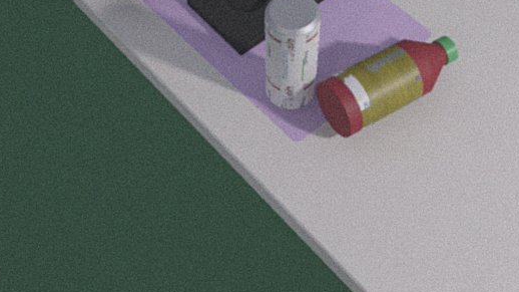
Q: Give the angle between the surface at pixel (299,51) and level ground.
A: 90°
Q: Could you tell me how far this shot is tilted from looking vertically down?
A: 30°
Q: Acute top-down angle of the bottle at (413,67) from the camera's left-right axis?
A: 31°
